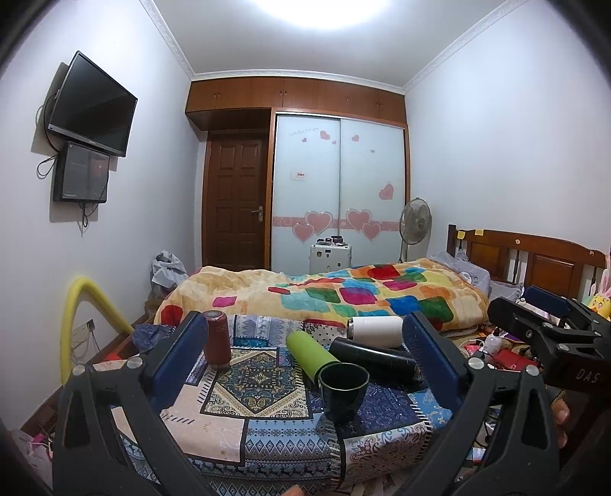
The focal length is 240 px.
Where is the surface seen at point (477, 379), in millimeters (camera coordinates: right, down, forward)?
(60, 47, 56)

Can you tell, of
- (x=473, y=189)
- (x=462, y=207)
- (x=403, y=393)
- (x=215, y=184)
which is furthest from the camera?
(x=215, y=184)

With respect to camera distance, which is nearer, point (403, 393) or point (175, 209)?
point (403, 393)

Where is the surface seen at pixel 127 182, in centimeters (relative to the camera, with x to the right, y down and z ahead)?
(-130.5, -46.2, 129.4)

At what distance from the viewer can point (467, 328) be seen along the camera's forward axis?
0.868 metres

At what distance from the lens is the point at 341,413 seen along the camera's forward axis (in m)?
0.278

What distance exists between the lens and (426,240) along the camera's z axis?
2.139 meters

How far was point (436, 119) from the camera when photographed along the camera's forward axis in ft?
5.813

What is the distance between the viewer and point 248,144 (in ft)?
9.310

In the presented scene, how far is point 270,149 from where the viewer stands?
7.427 feet

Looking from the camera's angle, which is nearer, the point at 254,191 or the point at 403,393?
the point at 403,393

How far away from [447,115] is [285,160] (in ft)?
5.547

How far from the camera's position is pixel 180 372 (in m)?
0.077

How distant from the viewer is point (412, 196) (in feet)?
7.912

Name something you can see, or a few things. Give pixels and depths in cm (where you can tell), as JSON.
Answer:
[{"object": "patchwork-covered table", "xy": [244, 431], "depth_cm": 26.3}, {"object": "colourful blanket", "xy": [344, 294], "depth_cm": 103.0}, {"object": "dark green cup", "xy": [343, 390]}]

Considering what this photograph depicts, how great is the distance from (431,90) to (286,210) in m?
2.011

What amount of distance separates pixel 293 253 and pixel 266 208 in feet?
1.776

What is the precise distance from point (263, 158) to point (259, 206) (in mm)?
648
